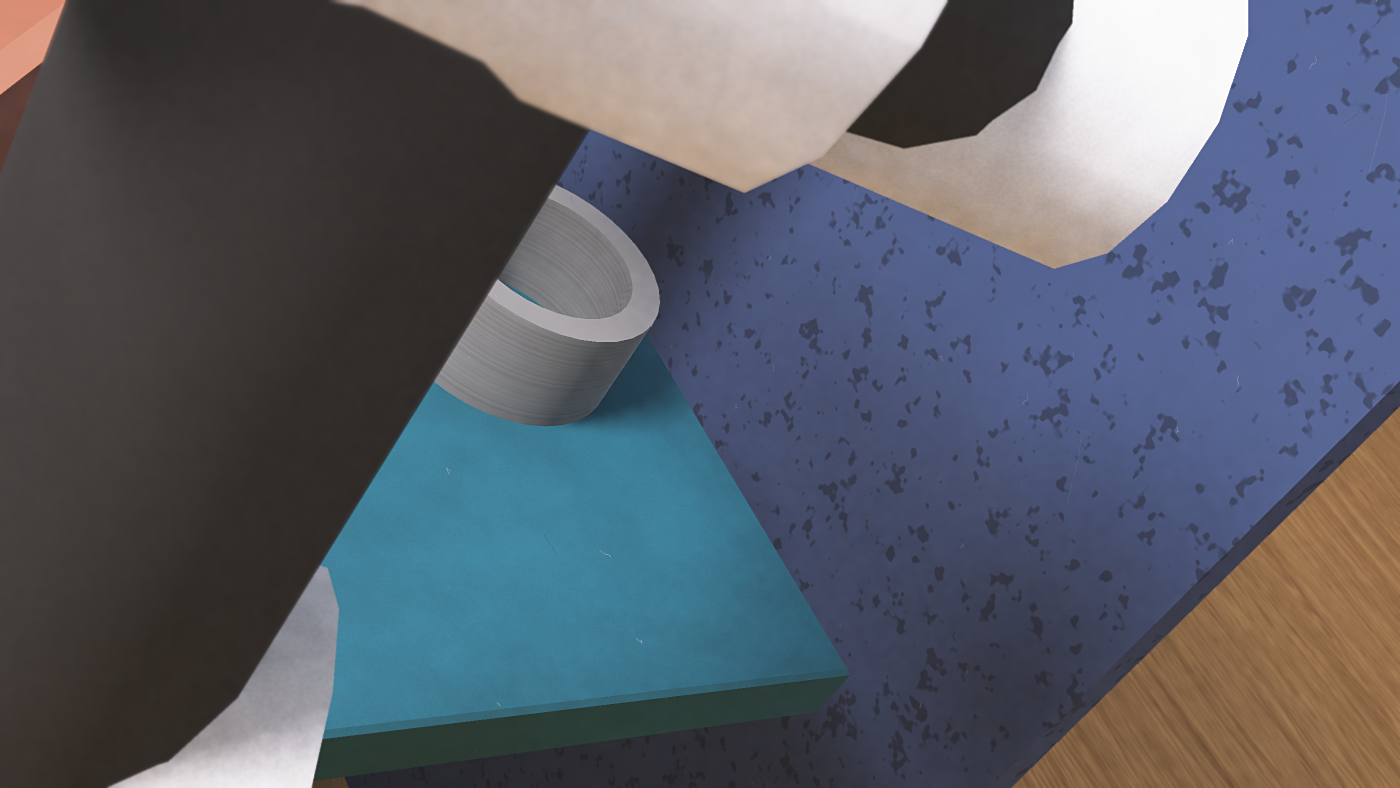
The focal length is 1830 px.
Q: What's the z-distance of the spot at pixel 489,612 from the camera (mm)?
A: 641
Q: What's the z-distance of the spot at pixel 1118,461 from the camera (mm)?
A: 824
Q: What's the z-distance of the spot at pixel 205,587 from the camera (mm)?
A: 307
